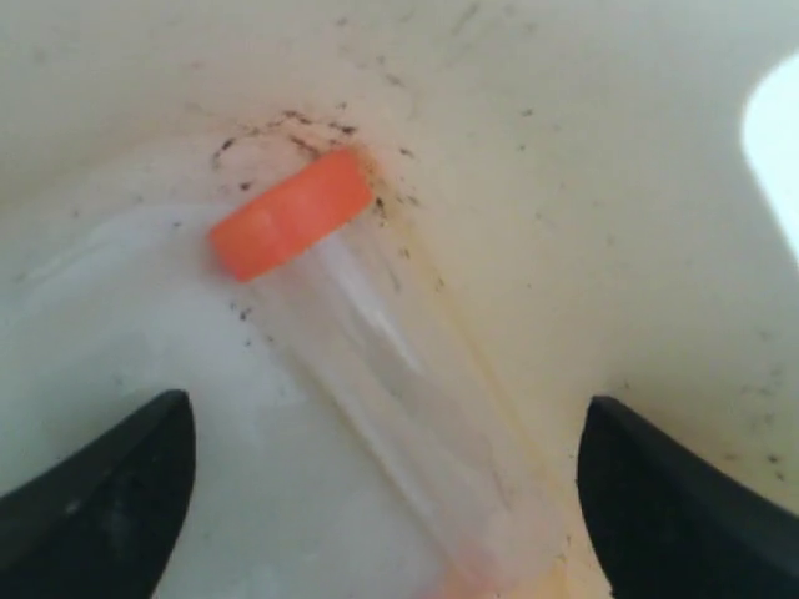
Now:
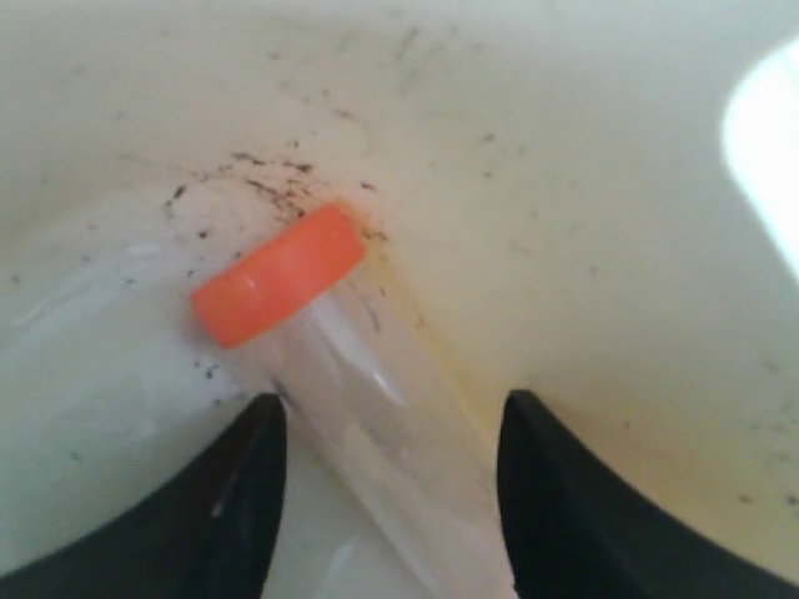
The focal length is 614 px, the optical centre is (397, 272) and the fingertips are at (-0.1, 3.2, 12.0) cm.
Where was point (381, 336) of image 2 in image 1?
[400, 296]
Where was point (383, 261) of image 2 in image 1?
[411, 225]
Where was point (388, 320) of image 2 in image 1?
[409, 281]
